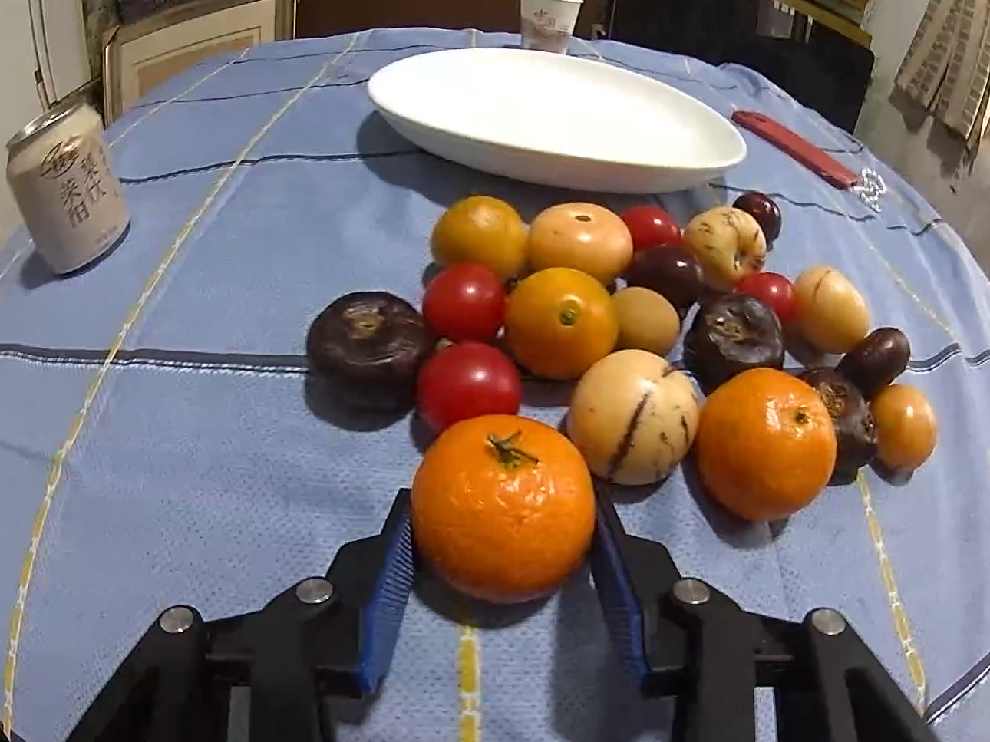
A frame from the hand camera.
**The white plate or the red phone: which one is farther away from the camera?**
The red phone is the more distant one.

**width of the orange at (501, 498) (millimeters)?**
Best guess: 40 mm.

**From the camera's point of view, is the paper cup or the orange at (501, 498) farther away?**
The paper cup is more distant.

